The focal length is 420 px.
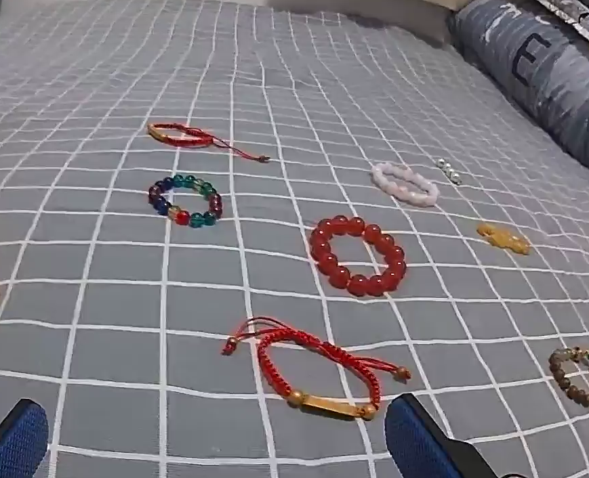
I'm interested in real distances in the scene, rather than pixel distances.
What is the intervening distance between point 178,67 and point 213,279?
22.26 inches

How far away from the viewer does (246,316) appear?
237 mm

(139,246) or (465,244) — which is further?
(465,244)

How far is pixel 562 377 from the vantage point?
9.43 inches

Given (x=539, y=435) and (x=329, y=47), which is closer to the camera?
(x=539, y=435)

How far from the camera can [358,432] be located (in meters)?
0.191

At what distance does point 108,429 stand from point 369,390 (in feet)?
0.449

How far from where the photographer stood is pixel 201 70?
2.229ft

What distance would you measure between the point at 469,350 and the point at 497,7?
1.199m

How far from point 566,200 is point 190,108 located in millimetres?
552

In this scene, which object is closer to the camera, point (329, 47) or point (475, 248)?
point (475, 248)

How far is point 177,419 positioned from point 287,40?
96.1cm

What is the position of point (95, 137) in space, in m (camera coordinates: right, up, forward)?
(-0.204, 0.114, 0.396)

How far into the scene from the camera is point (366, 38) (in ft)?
3.436

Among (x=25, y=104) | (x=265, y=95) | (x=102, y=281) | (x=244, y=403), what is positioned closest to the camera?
(x=244, y=403)

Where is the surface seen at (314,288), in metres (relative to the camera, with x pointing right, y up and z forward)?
(0.013, -0.032, 0.270)

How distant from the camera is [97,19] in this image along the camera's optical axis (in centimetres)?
87.8

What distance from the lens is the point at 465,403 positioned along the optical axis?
0.707ft

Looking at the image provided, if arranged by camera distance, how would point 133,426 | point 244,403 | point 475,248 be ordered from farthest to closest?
point 475,248, point 244,403, point 133,426

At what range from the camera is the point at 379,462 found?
7.05 inches

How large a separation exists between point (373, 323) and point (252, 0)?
1.160m

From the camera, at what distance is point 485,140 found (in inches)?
26.57

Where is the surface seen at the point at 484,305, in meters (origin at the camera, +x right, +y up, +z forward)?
(0.146, -0.045, 0.290)
